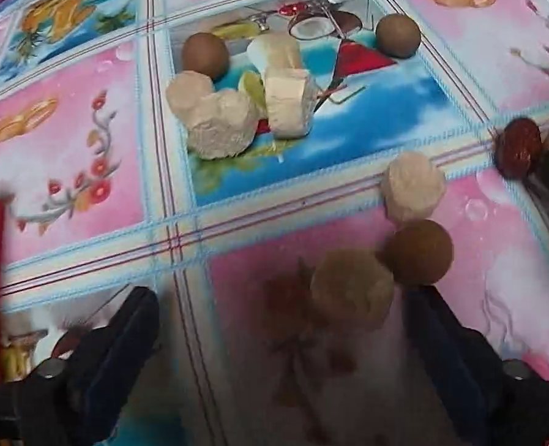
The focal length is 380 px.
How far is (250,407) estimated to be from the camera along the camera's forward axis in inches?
4.40

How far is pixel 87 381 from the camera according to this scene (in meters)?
0.070

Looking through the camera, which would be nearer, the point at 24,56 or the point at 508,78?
the point at 508,78

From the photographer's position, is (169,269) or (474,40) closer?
(169,269)

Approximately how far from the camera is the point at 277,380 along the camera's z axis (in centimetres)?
11.5

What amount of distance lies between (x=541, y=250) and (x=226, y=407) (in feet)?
0.425

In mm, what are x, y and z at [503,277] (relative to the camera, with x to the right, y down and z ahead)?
(83, 21, 119)

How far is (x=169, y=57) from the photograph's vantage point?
187mm

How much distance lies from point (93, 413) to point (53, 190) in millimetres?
127

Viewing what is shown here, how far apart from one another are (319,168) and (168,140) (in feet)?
0.229

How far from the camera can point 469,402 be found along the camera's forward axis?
0.233ft

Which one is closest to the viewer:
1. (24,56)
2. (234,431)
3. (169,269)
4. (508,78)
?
(234,431)

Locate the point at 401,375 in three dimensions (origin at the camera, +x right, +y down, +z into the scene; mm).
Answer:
(40, 50, 110)

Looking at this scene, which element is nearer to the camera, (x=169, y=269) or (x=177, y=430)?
(x=177, y=430)

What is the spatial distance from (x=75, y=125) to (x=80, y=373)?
14.7 cm

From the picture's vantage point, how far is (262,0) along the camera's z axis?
20.2cm

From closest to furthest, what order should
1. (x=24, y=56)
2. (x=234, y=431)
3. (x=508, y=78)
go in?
(x=234, y=431) → (x=508, y=78) → (x=24, y=56)

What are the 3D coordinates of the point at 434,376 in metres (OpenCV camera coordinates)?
(0.045, 0.044, 0.093)

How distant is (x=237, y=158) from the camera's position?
0.503 feet

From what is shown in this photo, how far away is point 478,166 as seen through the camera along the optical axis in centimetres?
13.9

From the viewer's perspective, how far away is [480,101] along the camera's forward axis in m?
0.154

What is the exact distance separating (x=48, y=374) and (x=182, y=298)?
0.065m

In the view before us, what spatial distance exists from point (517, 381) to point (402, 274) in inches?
2.16
